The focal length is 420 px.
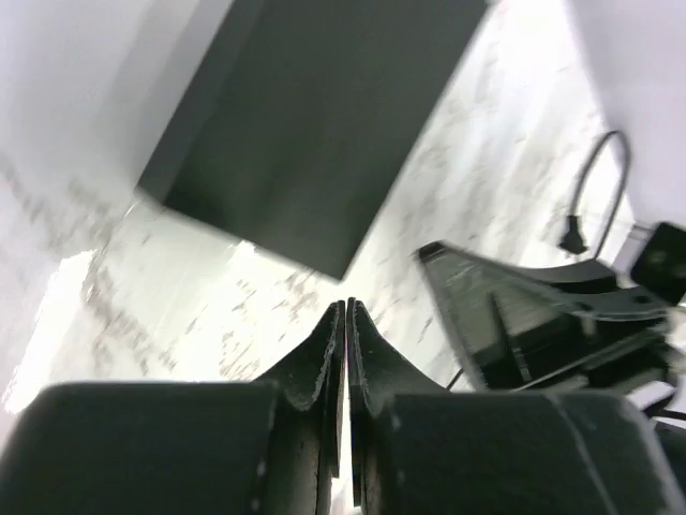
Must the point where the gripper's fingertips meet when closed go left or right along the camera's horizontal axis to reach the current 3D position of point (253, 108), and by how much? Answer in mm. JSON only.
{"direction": "left", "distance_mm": 31}

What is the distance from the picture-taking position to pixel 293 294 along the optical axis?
0.226 m

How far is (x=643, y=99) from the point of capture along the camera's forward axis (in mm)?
392

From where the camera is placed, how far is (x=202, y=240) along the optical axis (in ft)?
0.583

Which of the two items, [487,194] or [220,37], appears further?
[487,194]

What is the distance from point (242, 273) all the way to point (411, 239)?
12.4cm

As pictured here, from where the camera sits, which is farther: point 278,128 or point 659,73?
point 659,73

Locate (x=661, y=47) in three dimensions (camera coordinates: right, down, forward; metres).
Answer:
(0.241, -0.163, 0.320)

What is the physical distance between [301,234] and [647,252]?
218mm

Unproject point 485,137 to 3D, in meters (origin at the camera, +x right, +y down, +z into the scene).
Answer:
(0.095, -0.085, 0.294)

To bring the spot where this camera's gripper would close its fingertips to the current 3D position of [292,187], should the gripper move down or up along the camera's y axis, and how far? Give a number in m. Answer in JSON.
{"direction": "up", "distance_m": 0.047}

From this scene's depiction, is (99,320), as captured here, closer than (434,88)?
Yes

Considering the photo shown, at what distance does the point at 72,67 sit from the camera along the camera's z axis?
0.413 ft

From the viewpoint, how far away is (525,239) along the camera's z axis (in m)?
0.413

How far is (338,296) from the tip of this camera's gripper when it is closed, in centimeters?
10.4

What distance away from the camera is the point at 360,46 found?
0.534 feet

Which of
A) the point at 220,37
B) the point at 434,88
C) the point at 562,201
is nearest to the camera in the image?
the point at 220,37

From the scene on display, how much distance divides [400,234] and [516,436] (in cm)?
24.2

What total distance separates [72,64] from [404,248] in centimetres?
20.2

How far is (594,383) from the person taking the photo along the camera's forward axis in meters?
0.203

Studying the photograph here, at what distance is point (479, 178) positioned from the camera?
30.9 centimetres

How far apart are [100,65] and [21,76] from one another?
0.82 inches

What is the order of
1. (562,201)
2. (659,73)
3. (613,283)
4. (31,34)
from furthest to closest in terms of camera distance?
(562,201)
(659,73)
(613,283)
(31,34)

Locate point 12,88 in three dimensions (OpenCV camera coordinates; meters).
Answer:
(-0.096, -0.049, 0.119)

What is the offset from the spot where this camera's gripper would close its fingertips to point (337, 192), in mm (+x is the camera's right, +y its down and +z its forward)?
(-4, -48, 36)

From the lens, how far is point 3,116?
120 mm

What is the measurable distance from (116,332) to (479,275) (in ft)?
0.520
